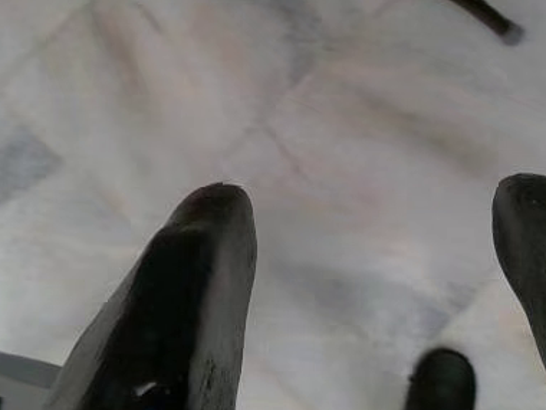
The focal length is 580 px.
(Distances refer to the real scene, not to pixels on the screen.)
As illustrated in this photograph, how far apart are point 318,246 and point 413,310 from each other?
12.6 centimetres

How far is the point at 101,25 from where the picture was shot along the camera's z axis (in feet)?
2.486

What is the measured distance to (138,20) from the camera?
748 mm

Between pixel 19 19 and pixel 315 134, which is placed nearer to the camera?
pixel 315 134

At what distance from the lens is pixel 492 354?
24.95 inches

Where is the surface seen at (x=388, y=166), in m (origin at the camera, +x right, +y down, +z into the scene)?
(0.135, -0.045, 0.670)

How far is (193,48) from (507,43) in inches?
15.33

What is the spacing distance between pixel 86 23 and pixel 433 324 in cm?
57.1

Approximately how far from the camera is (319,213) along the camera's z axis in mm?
672

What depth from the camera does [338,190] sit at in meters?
0.673

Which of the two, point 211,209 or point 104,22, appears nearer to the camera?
point 211,209

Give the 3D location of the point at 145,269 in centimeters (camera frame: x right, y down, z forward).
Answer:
(-1.5, 0.8, 7.2)

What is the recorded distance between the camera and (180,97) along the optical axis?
0.713m

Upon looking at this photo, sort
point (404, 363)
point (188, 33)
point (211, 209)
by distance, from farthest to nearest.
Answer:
1. point (188, 33)
2. point (404, 363)
3. point (211, 209)

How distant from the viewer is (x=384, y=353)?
64.7 cm

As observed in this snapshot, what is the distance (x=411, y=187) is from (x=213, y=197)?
59.7 centimetres

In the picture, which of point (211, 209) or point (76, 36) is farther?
point (76, 36)

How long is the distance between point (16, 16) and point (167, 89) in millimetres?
252

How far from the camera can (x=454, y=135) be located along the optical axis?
0.665m

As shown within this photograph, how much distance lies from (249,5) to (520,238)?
690 mm

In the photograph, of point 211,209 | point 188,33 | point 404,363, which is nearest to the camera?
point 211,209

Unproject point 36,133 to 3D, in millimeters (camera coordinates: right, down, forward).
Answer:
(-289, -89, 734)

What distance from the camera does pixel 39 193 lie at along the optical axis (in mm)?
717
